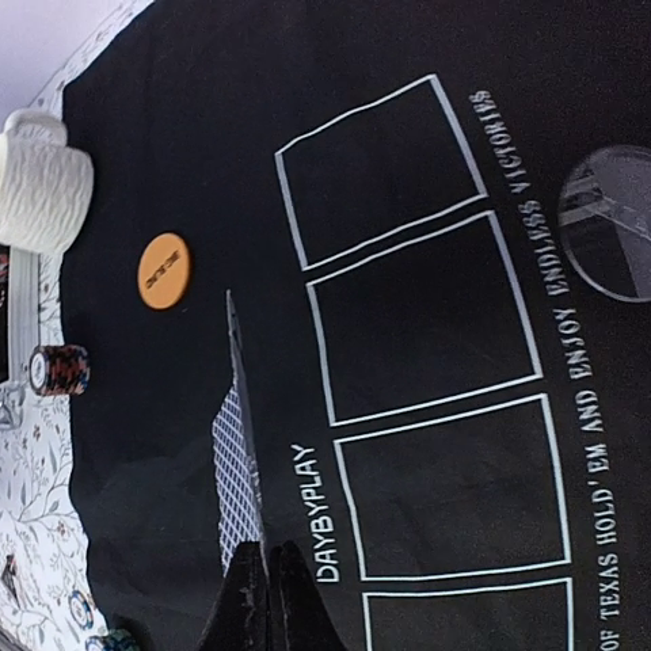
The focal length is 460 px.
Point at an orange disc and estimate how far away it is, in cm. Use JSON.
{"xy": [166, 263], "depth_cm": 29.0}
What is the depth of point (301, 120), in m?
0.237
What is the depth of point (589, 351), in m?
0.143
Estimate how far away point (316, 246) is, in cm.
22.5
